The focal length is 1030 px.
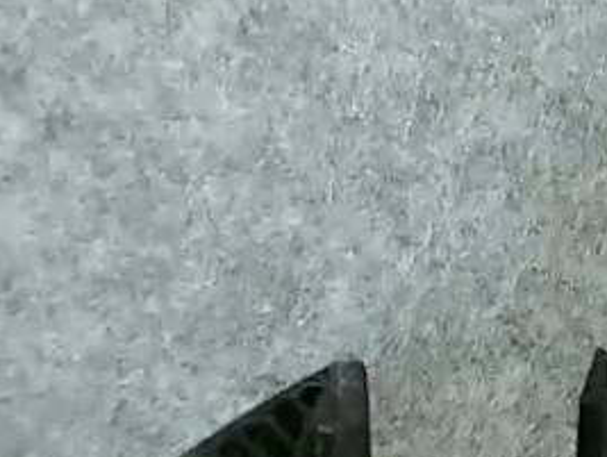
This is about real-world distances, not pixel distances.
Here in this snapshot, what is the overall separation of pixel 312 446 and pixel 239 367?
3.2 centimetres

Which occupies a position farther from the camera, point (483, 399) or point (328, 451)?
point (483, 399)

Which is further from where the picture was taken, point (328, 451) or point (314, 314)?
point (314, 314)

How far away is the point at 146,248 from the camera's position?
0.147m

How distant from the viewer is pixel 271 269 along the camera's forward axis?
0.152m

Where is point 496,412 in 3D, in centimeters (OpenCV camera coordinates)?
(3.0, 2.9, 15.9)

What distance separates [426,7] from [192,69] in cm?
4.1

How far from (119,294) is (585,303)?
7.5cm

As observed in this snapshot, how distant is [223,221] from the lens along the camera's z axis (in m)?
0.151

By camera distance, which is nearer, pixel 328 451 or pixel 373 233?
pixel 328 451

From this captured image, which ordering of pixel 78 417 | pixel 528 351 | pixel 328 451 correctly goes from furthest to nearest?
pixel 528 351 > pixel 78 417 > pixel 328 451

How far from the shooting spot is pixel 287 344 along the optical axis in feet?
0.496

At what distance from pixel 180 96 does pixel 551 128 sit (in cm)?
6.2

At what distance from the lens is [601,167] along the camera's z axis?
173 millimetres

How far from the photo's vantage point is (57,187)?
14.5 centimetres

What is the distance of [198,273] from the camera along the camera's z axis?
0.488 ft

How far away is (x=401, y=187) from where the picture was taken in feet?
0.527

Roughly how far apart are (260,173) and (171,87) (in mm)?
18

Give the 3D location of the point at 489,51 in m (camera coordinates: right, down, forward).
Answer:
(0.031, -0.030, 0.169)

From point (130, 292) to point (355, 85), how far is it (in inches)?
1.85

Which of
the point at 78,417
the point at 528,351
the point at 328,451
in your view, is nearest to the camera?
the point at 328,451

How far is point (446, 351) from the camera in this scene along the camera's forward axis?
0.159m

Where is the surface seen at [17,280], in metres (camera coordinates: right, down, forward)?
(-0.038, 0.007, 0.142)
